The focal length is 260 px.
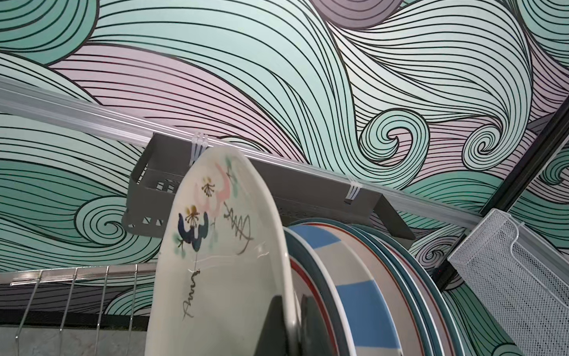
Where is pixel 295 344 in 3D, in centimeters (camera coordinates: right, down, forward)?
(0.3, 4.4, 7.9)

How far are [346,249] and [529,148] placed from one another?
60.7 centimetres

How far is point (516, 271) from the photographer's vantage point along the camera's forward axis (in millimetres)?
487

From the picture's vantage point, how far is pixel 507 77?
46.0 cm

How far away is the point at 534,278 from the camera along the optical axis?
459 millimetres

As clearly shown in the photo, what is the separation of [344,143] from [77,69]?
40.7cm

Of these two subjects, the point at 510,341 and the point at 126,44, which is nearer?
the point at 126,44

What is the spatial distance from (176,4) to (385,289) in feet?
1.23

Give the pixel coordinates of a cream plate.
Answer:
(219, 285)

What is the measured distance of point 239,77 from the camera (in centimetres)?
38.6

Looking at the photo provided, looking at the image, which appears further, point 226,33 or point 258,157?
point 258,157

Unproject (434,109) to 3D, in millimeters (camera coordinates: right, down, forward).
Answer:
(273, -117, 468)

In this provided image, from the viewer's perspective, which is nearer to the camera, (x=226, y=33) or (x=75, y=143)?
(x=226, y=33)

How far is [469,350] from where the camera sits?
0.63m

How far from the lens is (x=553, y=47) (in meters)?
0.45

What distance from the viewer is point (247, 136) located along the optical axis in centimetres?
43.5

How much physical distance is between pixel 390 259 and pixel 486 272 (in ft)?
1.55

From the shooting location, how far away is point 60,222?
0.45 metres
